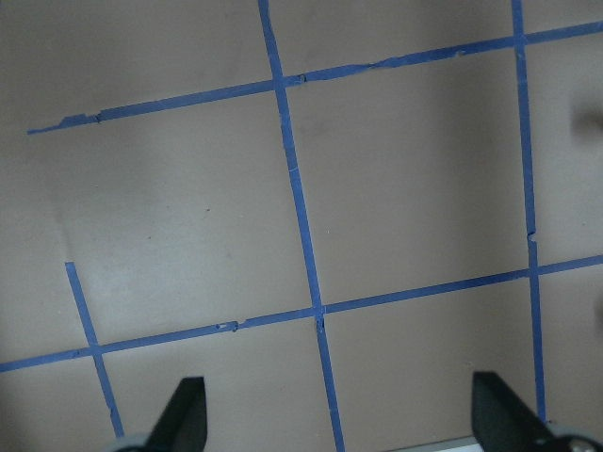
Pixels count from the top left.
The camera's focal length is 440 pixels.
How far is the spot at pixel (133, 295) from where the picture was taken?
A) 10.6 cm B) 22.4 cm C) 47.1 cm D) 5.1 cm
C) 47.1 cm
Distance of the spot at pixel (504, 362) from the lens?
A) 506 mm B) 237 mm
A) 506 mm
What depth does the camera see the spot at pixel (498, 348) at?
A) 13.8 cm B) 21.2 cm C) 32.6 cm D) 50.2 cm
D) 50.2 cm
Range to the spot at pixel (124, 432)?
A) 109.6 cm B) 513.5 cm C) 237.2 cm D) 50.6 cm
D) 50.6 cm
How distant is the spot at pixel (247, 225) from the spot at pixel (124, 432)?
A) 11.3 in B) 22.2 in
A) 11.3 in
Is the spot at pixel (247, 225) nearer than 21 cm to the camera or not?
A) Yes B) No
B) No
